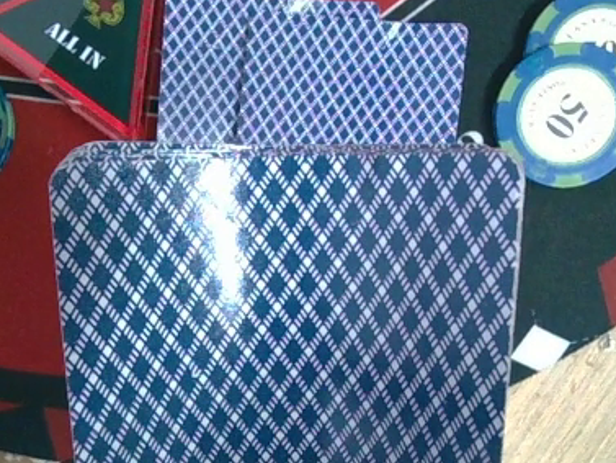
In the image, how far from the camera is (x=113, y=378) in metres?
0.068

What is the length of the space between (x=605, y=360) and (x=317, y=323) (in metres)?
0.152

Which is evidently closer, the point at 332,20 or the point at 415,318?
the point at 415,318

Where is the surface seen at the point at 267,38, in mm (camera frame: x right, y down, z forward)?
(-12, -55, 186)

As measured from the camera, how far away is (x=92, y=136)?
0.188 m

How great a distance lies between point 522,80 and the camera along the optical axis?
0.603 feet

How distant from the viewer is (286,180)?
0.066 metres

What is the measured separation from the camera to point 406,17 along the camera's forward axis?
0.627ft

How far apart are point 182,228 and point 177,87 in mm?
125

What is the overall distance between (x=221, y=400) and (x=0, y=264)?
143 mm

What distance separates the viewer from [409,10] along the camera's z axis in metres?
0.191

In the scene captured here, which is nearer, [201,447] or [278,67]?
[201,447]

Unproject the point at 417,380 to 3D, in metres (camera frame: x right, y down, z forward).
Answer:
(0.012, 0.017, 0.071)

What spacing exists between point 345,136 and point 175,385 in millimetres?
126

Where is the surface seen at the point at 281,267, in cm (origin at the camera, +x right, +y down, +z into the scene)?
(-0.3, 0.4, 6.7)

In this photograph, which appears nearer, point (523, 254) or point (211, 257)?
point (211, 257)

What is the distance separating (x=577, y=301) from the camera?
18.9 cm

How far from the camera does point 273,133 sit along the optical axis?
7.27 inches

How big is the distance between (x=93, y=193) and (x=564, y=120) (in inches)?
6.09

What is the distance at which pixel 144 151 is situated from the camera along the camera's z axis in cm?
6.4
